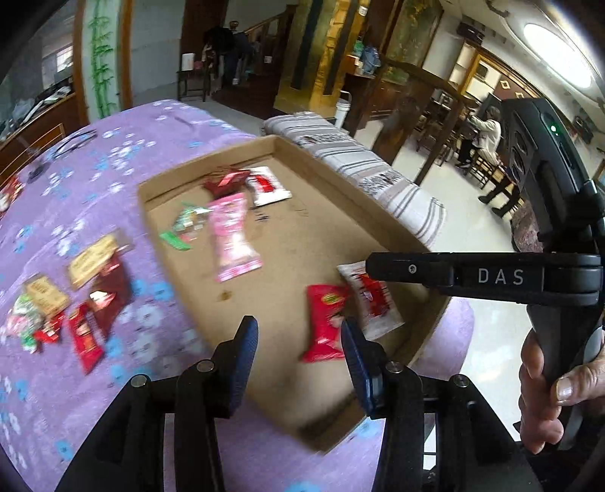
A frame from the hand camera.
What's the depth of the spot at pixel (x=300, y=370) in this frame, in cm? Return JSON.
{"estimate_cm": 16.8}

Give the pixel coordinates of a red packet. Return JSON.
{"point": [326, 325]}

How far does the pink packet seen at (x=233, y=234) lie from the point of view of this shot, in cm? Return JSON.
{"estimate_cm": 20.6}

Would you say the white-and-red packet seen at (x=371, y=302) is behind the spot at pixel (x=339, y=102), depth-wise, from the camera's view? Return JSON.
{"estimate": false}

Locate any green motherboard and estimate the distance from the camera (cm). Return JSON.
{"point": null, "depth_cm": null}

